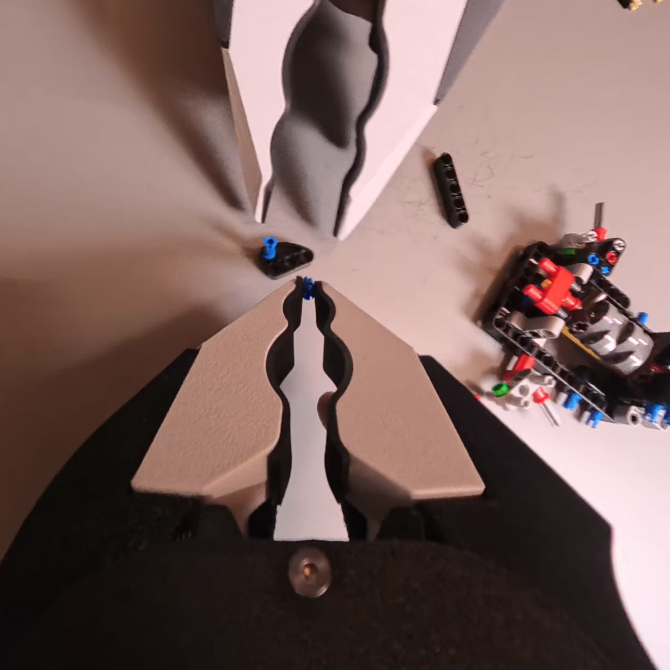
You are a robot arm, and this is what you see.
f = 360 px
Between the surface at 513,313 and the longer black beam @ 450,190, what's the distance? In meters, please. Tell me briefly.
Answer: They're about 0.072 meters apart.
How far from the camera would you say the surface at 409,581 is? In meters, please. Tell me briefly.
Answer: It's about 0.051 meters away.
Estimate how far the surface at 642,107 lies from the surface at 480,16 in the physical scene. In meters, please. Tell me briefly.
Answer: 0.191 meters
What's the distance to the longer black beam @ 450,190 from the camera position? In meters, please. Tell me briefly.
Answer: The longer black beam @ 450,190 sits about 0.194 meters away.
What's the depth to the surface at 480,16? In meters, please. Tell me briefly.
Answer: Looks like 0.115 meters.
